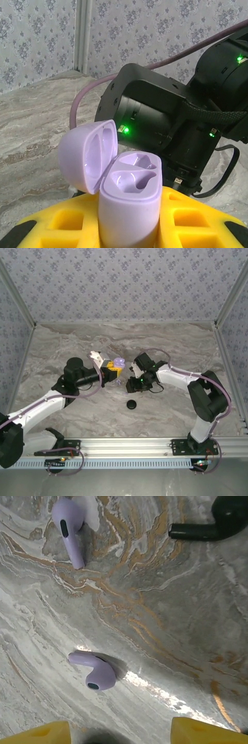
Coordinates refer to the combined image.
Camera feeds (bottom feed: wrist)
<question>Which way should you move, and how far in each direction, so you point directly at the lavender bud near (x=94, y=670)?</question>
<answer>1.3 centimeters left and 0.4 centimeters up</answer>
<question>Is the robot's tool lined up with the black bud near (x=219, y=517), allowing 5 centimeters of error?
Options: No | Yes</question>
<answer>No</answer>
